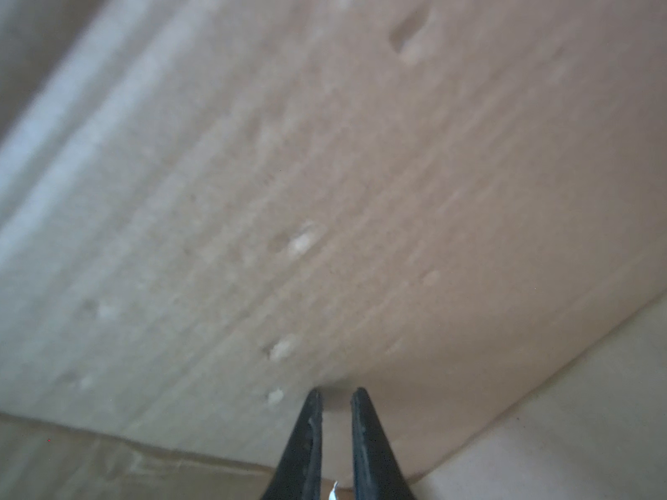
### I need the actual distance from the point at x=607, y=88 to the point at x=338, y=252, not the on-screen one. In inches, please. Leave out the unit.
3

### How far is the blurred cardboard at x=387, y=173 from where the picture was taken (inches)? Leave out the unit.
2

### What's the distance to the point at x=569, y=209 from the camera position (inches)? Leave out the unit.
3

